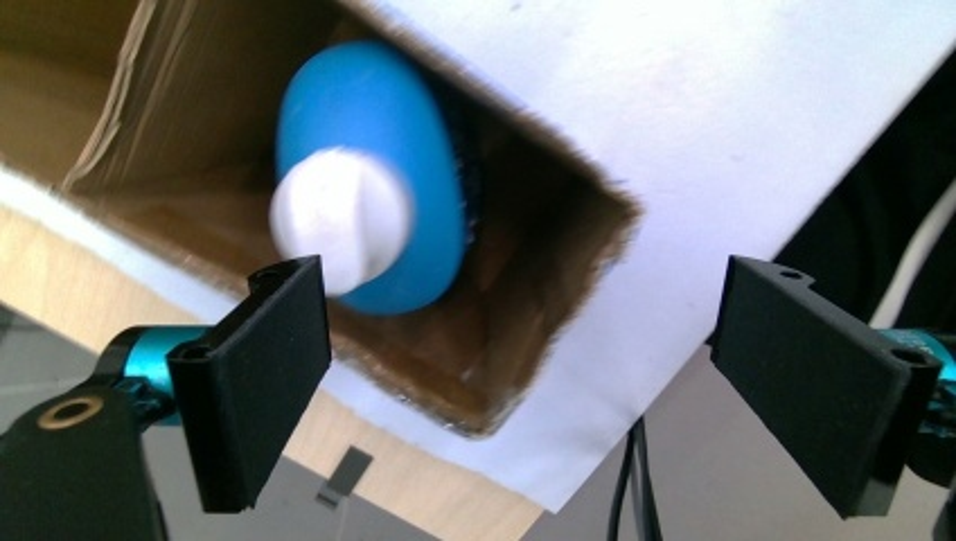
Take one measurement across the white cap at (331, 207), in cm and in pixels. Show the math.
Physical span: about 3.0 cm
Opposite edges: (293, 169), (388, 264)
Apparent span = sqrt((388 - 293)^2 + (264 - 169)^2) = 134 px
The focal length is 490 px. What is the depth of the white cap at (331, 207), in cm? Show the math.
Distance = focal length * physical span / apparent span = 490 * 3.0 / 134 = 11.0 cm
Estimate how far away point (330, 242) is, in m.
0.108
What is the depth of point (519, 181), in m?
0.304
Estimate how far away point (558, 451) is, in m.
0.356
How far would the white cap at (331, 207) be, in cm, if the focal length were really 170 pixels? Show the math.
Distance = focal length * physical span / apparent span = 170 * 3.0 / 134 = 3.8 cm
